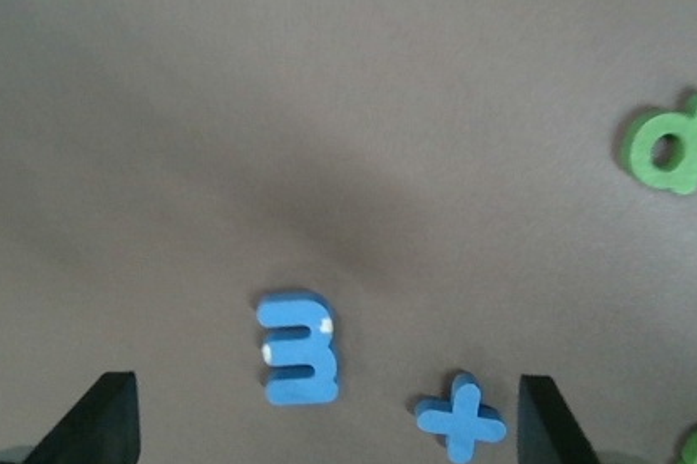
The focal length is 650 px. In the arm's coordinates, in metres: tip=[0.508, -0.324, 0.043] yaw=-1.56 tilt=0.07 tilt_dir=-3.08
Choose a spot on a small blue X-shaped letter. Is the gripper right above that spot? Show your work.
Small blue X-shaped letter: pixel (461, 419)
Spot straight below the gripper: (336, 334)
Error right in the image ≈ 0.042 m
Error up in the image ≈ -0.030 m
Image right, in the arm's axes = (cos(yaw), sin(yaw)) = (cos(-1.56), sin(-1.56)) = (0.011, -1.000)
Image up, in the arm's axes = (-sin(yaw), cos(yaw)) = (1.000, 0.011)
Move = error right · image right + error up · image up = 0.042 · (0.011, -1.000) + (-0.030) · (1.000, 0.011) = (-0.030, -0.042) m
New position = tip + move = (0.508, -0.324) + (-0.030, -0.042) = (0.478, -0.366) m
Distance to move = √((-0.030)² + (-0.042)²) = 0.052 m
Lined up (within 0.02 m)? 0.052 ≥ 0.02, so no
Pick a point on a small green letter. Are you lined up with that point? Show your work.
Small green letter: pixel (692, 133)
Spot straight below the gripper: (336, 334)
Error right in the image ≈ 0.112 m
Error up in the image ≈ 0.065 m
Image right, in the arm's axes = (cos(yaw), sin(yaw)) = (cos(-1.56), sin(-1.56)) = (0.011, -1.000)
Image up, in the arm's axes = (-sin(yaw), cos(yaw)) = (1.000, 0.011)
Move = error right · image right + error up · image up = 0.112 · (0.011, -1.000) + 0.065 · (1.000, 0.011) = (0.066, -0.111) m
New position = tip + move = (0.508, -0.324) + (0.066, -0.111) = (0.574, -0.435) m
Distance to move = √(0.066² + (-0.111)²) = 0.129 m
Lined up (within 0.02 m)? 0.129 ≥ 0.02, so no
